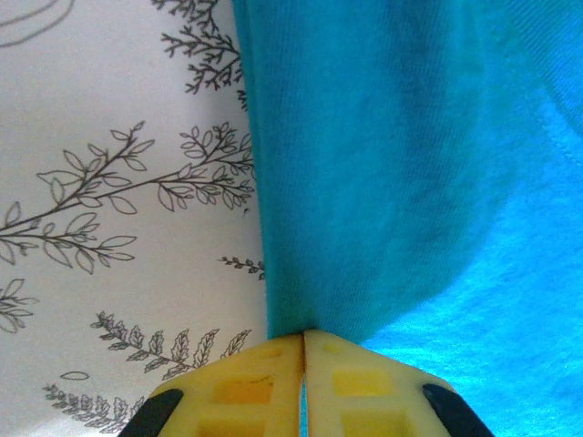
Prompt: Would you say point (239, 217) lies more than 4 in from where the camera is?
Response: No.

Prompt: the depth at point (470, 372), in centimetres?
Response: Approximately 10 cm.

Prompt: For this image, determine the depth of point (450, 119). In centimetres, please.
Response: Approximately 7 cm.

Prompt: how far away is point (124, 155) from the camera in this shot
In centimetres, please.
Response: Approximately 6 cm.

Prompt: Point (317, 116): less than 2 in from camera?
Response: No.

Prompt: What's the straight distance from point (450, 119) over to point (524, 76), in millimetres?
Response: Approximately 20 mm.

